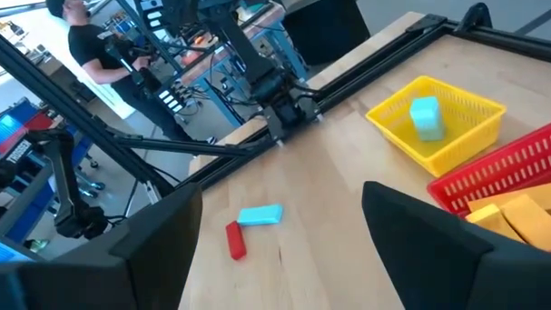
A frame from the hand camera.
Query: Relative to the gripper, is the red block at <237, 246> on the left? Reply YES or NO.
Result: YES
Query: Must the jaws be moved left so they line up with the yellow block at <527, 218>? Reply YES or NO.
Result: NO
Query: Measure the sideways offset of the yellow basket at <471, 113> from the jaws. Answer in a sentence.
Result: Lining my fingers up with the yellow basket at <471, 113> takes a sideways move of 27.8 cm to the right.
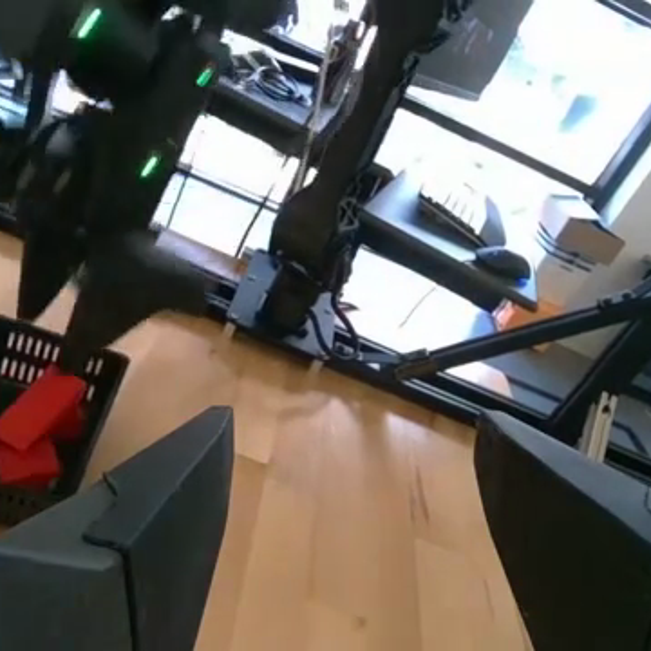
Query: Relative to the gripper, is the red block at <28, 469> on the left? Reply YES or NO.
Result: YES
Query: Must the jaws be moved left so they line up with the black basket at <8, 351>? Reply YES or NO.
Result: YES
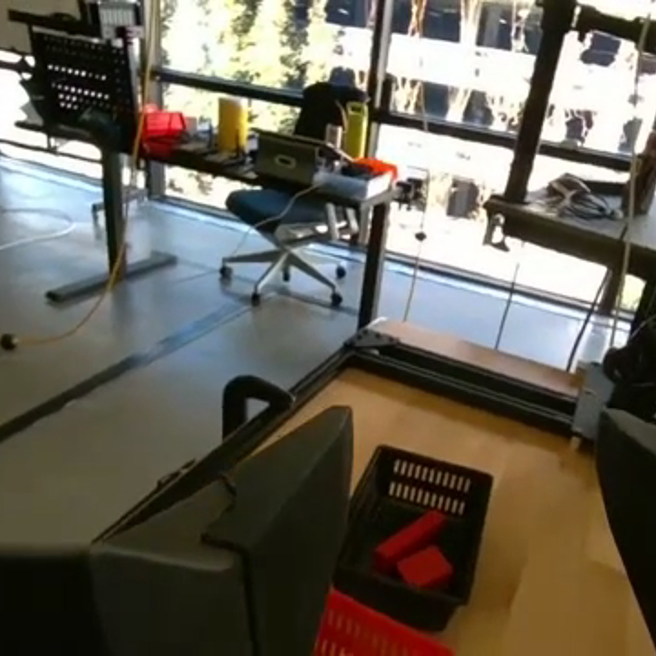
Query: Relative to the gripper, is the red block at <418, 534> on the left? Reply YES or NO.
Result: YES
